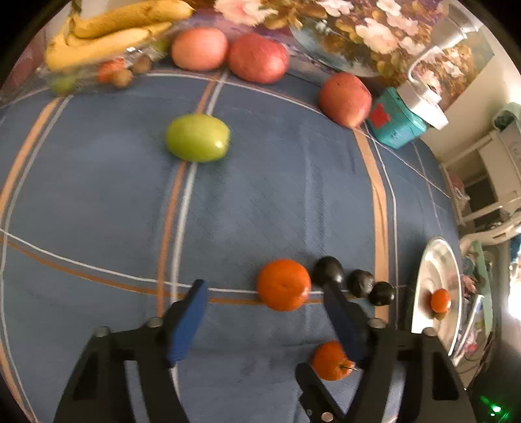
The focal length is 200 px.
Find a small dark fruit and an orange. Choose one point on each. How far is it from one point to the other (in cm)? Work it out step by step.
Small dark fruit: at (360, 281), depth: about 15.7 cm
Orange: at (283, 281), depth: about 12.1 cm
Offset across the image: about 7.4 cm
Depth offset = 15.7 - 12.1 = 3.6 cm
Distance = sqrt(offset across the image^2 + depth offset^2) = sqrt(7.4^2 + 3.6^2) = 8.2 cm
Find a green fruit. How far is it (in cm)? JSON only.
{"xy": [194, 137], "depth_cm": 12.6}
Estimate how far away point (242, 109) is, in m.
0.18
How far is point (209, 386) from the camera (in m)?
0.11
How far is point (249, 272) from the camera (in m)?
0.14
